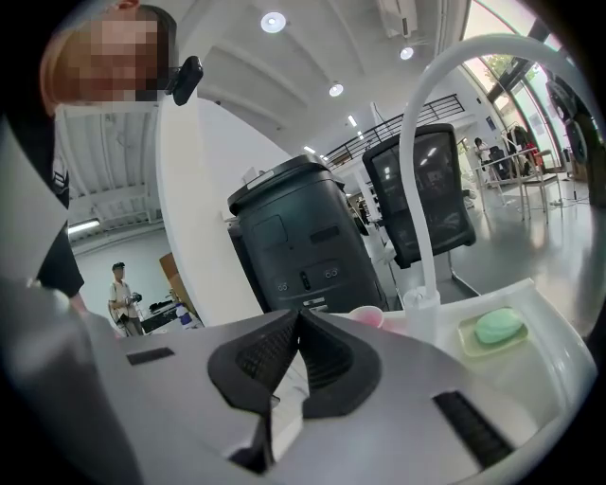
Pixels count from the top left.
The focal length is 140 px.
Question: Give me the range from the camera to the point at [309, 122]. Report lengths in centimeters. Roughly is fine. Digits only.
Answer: 461

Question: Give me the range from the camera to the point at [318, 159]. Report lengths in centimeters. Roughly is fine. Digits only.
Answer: 55

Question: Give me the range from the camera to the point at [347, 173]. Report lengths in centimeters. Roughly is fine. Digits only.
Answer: 459

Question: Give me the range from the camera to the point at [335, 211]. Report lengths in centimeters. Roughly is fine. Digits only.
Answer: 56

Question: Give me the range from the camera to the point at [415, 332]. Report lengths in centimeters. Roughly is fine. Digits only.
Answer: 17

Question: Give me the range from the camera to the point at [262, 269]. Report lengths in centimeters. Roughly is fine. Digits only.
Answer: 67

